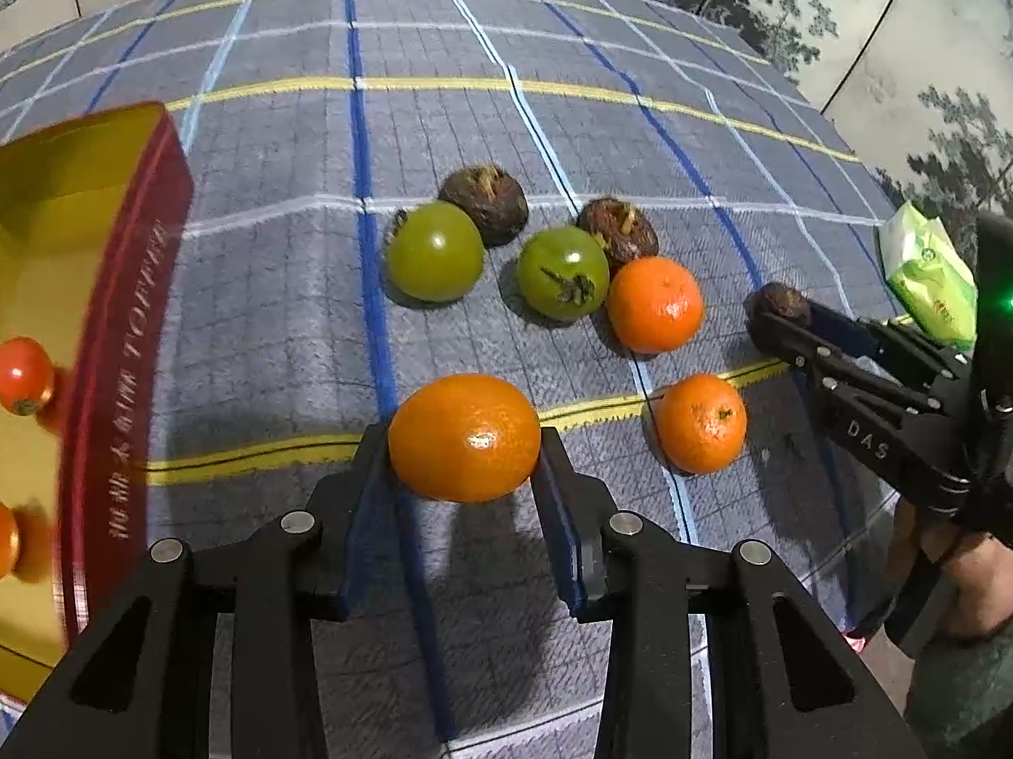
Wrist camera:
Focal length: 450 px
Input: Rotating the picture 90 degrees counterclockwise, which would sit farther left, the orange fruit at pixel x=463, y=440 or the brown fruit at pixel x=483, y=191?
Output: The brown fruit
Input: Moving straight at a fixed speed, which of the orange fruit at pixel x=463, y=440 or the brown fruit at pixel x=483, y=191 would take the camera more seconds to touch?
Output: The brown fruit
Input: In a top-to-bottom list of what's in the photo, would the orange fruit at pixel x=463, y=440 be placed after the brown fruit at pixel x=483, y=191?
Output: Yes
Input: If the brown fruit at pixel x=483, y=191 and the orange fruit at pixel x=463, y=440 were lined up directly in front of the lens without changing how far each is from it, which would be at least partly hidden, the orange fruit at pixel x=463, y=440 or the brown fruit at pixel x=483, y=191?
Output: The brown fruit
